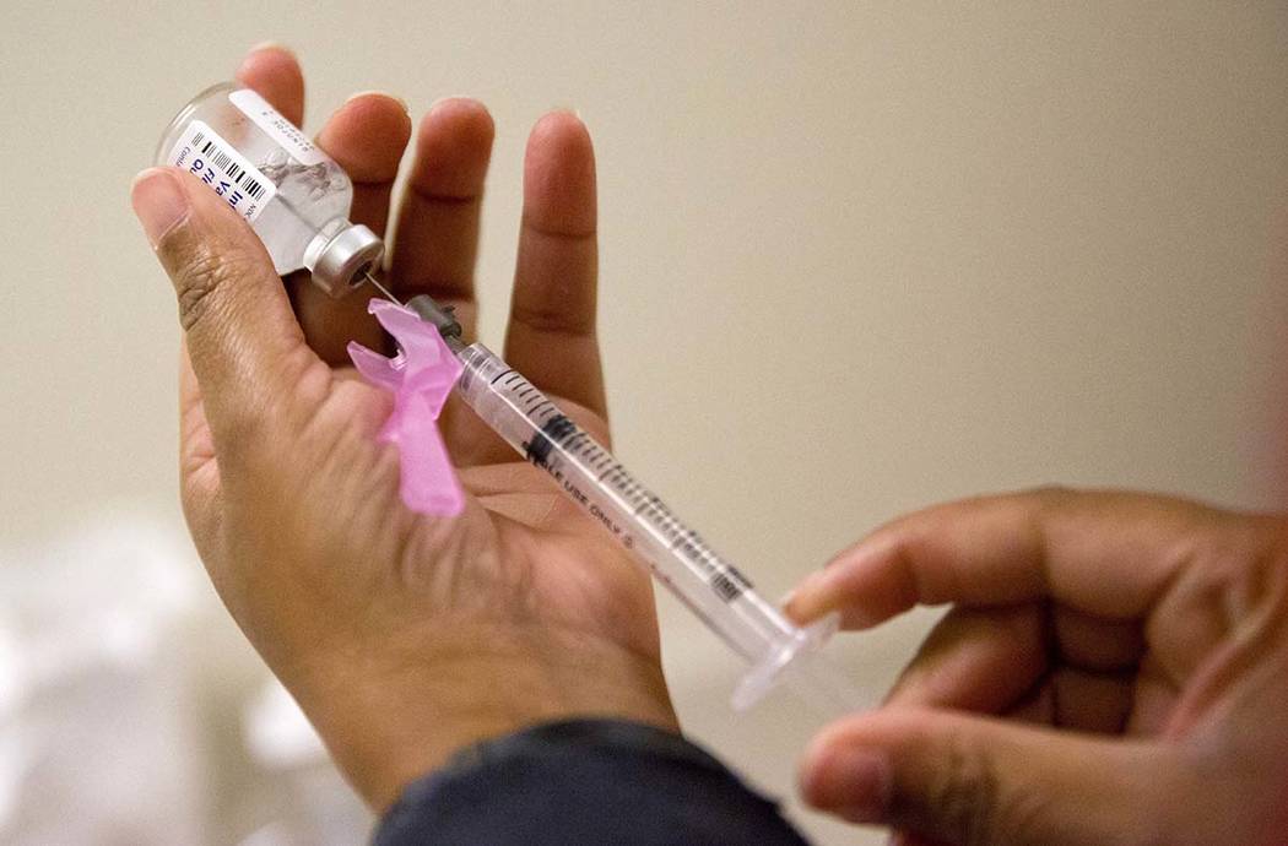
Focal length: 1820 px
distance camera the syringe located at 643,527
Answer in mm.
Roughly 331 mm.

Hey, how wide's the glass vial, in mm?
Just about 20 mm.

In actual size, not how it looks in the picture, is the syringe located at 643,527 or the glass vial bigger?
The syringe, I'd say.

